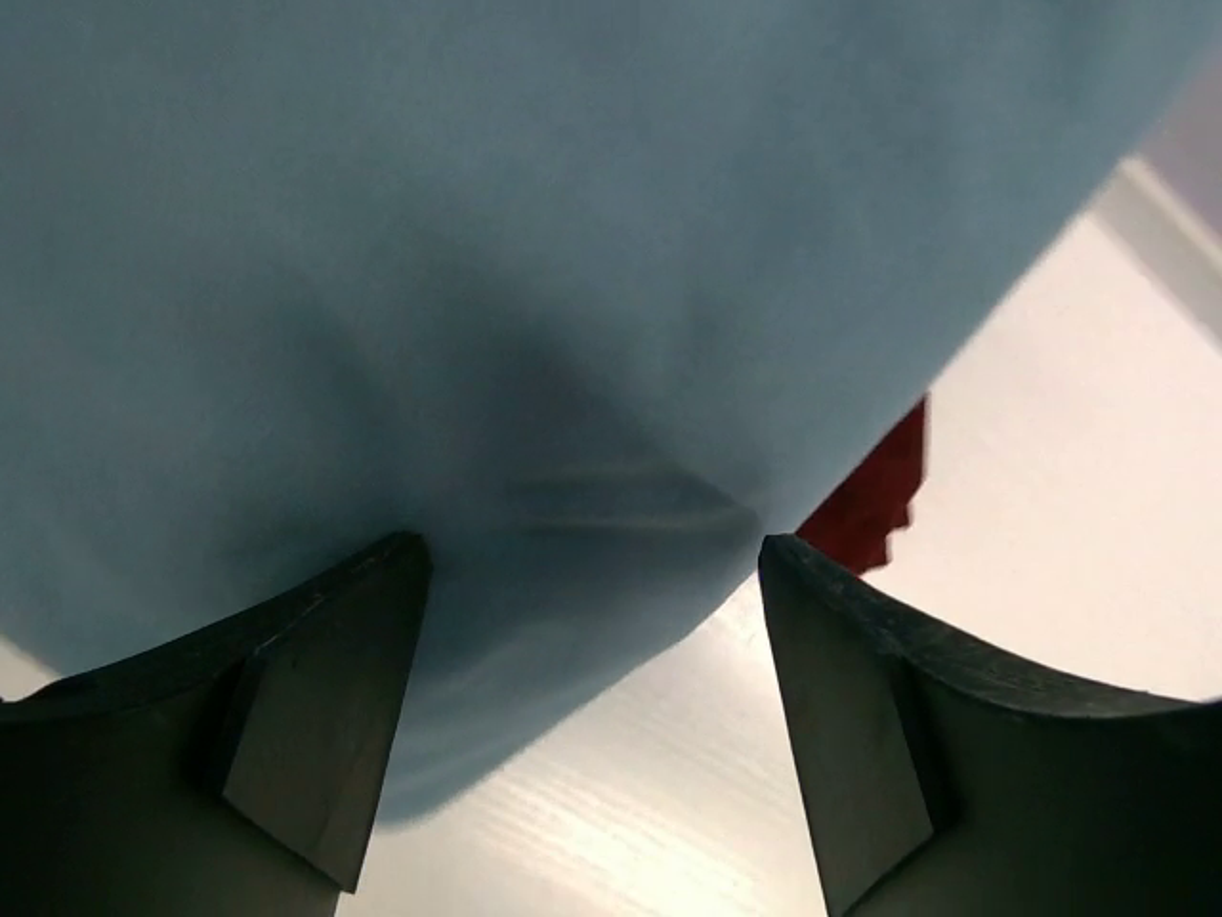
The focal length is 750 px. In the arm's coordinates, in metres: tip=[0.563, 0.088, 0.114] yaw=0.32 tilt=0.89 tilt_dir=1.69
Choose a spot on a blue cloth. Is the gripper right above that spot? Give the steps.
Blue cloth: pixel (558, 287)
Spot straight below the gripper: (573, 541)
Offset right in the picture ≈ -0.005 m
Offset up in the picture ≈ 0.051 m
Picture right, in the arm's axes = (cos(yaw), sin(yaw)) = (cos(0.32), sin(0.32)) = (0.949, 0.315)
Picture up, in the arm's axes = (-sin(yaw), cos(yaw)) = (-0.315, 0.949)
Move = offset right · picture right + offset up · picture up = -0.005 · (0.949, 0.315) + 0.051 · (-0.315, 0.949) = (-0.021, 0.047) m
Goal = tip + move = (0.563, 0.088) + (-0.021, 0.047) = (0.542, 0.135) m
Length of the move = √((-0.021)² + 0.047²) = 0.051 m
Lined up (within 0.02 m)? 0.051 ≥ 0.02, so no
